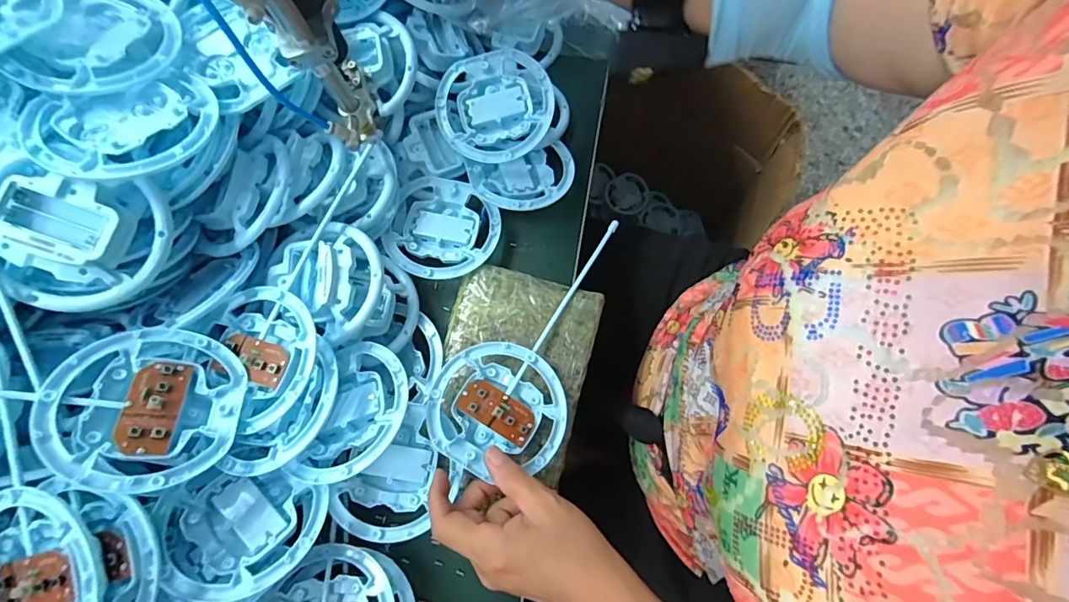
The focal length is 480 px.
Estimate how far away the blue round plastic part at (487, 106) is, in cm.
44.0
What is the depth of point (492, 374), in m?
0.390
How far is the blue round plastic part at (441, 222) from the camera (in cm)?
44.5
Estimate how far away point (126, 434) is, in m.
0.300
